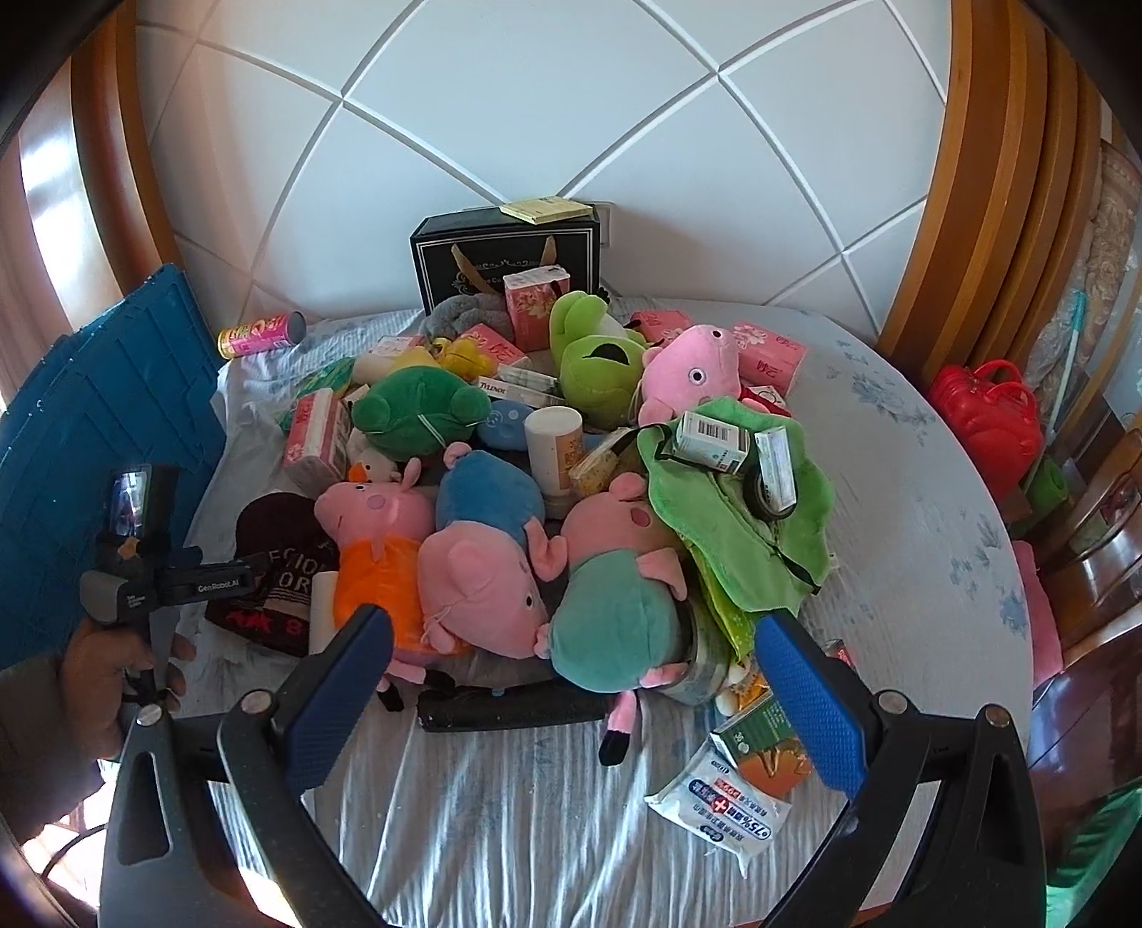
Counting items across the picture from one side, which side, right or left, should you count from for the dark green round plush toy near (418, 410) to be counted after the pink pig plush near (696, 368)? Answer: right
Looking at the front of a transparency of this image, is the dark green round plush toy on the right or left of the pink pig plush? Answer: left
